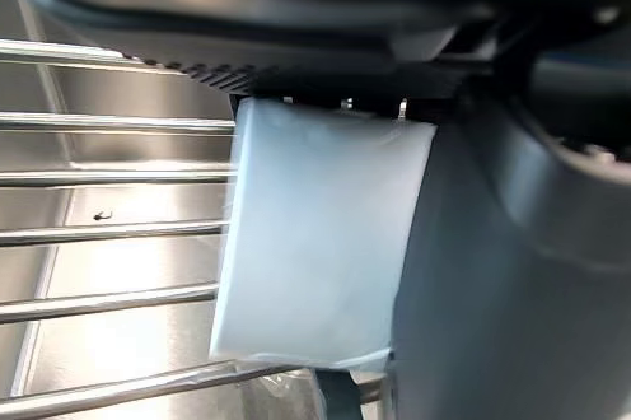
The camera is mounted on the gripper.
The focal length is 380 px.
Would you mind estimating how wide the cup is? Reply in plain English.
Around 1.4 inches across.
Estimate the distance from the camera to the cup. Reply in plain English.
The camera is 2.9 inches from the cup.
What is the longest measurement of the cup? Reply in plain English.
2.1 inches, roughly.
